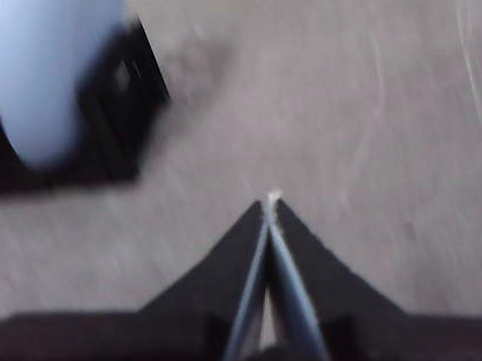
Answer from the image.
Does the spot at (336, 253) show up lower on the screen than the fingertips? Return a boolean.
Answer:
True
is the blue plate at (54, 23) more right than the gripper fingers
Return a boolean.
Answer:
False
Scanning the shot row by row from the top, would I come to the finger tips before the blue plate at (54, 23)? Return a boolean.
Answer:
False
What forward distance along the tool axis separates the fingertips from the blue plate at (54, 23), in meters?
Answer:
0.199
